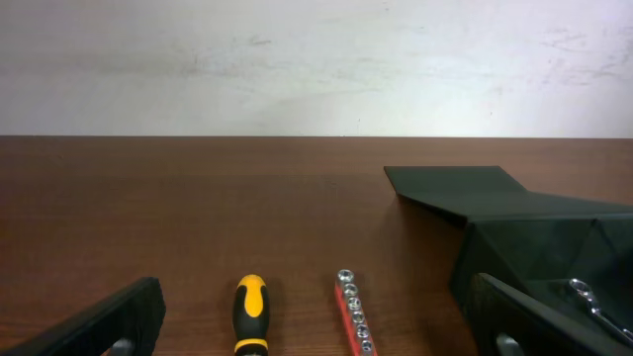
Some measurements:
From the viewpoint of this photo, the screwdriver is twenty-five centimetres away.
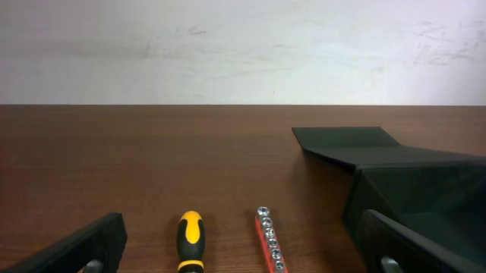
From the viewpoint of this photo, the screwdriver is twenty-five centimetres away.
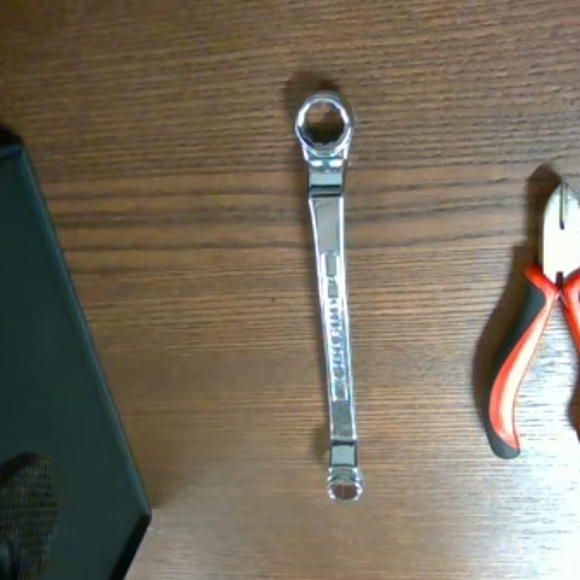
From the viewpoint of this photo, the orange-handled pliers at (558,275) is nineteen centimetres away.
